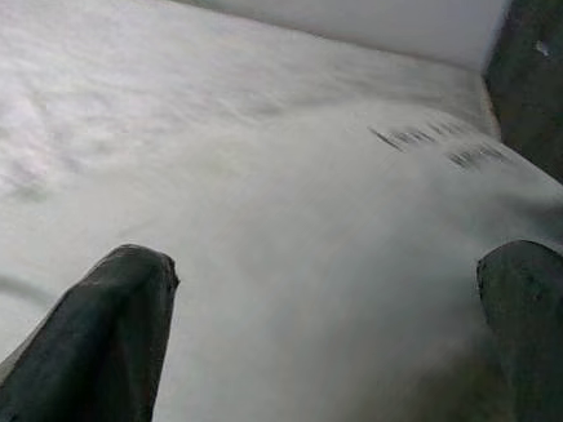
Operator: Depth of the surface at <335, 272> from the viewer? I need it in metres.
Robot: It's roughly 0.298 m from the lens.
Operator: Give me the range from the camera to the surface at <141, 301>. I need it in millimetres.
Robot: I'd say 82 mm.
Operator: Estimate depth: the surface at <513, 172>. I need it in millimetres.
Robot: Around 462 mm.
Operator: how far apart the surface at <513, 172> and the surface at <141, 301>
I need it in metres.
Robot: My estimate is 0.446 m.
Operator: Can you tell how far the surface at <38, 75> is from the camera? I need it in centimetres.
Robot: Somewhere near 86.9 cm.
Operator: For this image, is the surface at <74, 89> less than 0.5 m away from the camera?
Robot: No.
